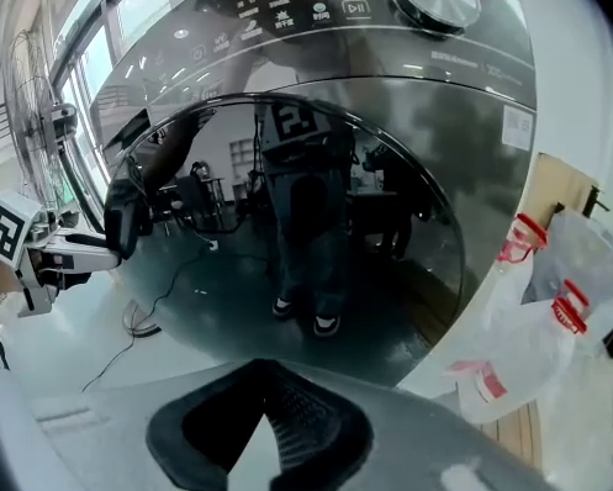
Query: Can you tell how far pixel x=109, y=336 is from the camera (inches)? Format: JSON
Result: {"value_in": 23.5}
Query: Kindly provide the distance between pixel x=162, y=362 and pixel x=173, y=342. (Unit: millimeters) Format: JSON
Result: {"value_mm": 103}
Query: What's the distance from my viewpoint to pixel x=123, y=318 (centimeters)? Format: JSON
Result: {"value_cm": 67.7}
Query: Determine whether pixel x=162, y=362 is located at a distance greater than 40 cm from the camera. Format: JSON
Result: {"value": true}
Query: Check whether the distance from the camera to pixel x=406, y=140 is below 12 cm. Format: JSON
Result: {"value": false}
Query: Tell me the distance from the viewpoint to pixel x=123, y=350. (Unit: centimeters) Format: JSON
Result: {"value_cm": 54.9}
